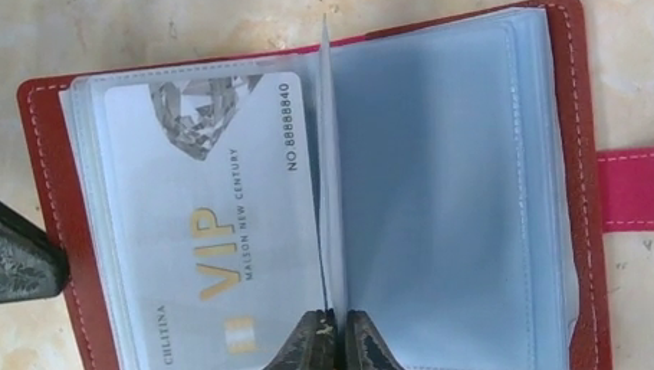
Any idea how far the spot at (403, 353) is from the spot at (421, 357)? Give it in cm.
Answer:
0.5
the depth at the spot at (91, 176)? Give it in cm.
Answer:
17.7
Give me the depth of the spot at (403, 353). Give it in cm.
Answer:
17.1
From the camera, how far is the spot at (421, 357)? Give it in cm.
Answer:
17.0
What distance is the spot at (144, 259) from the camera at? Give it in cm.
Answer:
17.7
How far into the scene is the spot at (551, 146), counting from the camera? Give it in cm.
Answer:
15.4
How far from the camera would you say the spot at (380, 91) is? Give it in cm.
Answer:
17.3
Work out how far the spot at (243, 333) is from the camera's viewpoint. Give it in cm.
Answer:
18.1
